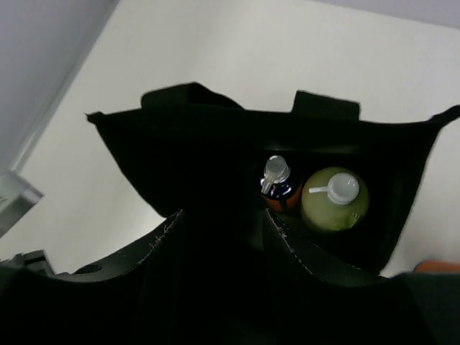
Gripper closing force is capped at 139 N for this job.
Input: Along the approach direction, how far is the spot seen at column 277, row 188 past the fingertips, in centimeters?
Output: roughly 10.7 cm
Input: Tell me how much farther the gripper must advance to line up with the yellow-green bottle seen at column 334, row 201. (Unit: centimeters)
Output: roughly 8.3 cm
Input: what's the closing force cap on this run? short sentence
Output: The closing force is capped at 139 N.
Input: How far is the yellow-green bottle seen at column 334, row 201 displaced sideways from the gripper fingers, in centimeters?
Output: right: 11.1 cm
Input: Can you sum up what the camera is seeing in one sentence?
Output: A dark gripper is over an open black bag holding two pump-top bottles, set on a pale surface.
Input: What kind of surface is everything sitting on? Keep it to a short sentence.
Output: It's a plain, pale, flat surface.
Input: how far left-right is the spot seen at column 277, row 188 relative to the hand
(Unit: centimeters)
Output: right: 5.6 cm
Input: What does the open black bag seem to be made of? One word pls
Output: Fabric
